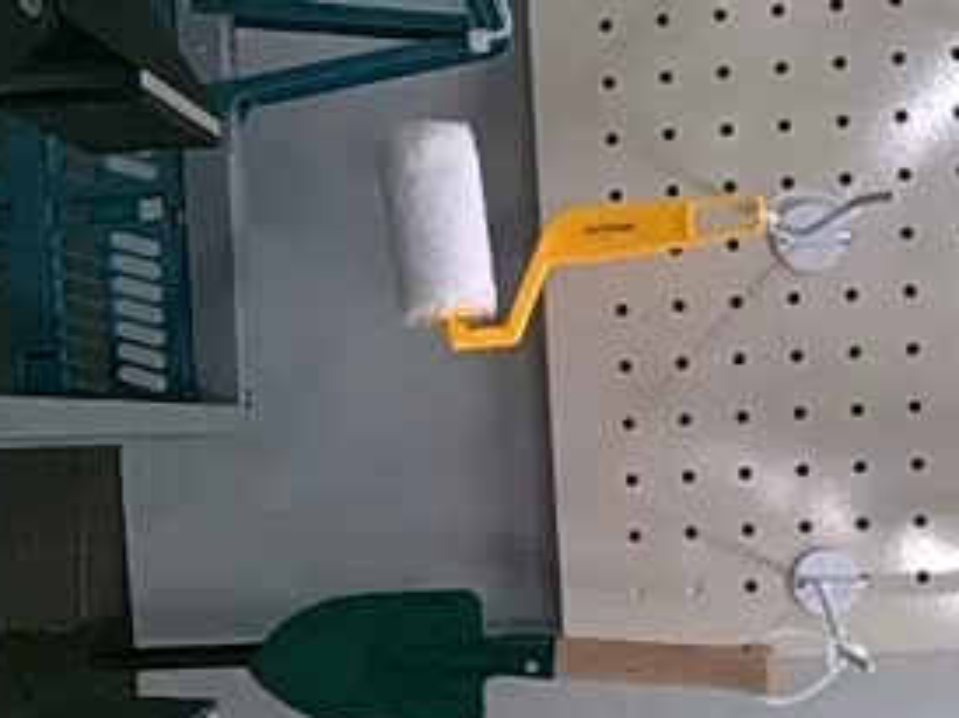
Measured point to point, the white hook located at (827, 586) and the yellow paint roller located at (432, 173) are 27.2 cm apart.
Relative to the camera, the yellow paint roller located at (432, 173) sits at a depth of 30.0 cm.
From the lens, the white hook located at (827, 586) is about 38.5 cm away.
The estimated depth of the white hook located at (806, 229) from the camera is 37.8 cm.
